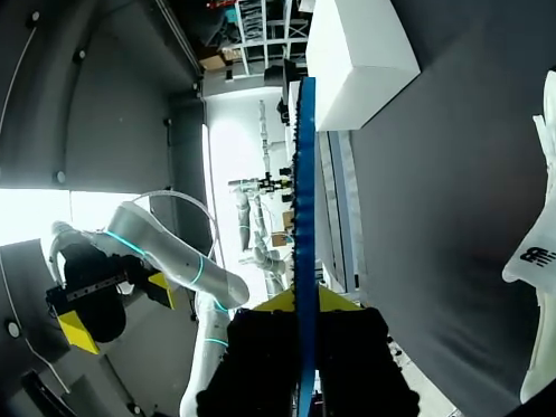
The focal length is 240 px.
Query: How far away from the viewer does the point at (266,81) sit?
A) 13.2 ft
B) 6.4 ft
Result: A) 13.2 ft
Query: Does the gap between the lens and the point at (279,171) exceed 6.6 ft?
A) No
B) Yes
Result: B) Yes
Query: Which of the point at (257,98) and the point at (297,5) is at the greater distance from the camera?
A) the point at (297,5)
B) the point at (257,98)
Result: B) the point at (257,98)
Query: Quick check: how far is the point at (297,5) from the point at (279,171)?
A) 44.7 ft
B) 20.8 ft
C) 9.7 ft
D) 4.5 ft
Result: C) 9.7 ft
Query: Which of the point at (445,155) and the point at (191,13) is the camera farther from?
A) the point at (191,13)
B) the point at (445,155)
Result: A) the point at (191,13)
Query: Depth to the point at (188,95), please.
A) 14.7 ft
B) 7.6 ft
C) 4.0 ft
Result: A) 14.7 ft
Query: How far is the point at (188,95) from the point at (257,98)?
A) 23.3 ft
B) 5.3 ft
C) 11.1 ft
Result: B) 5.3 ft
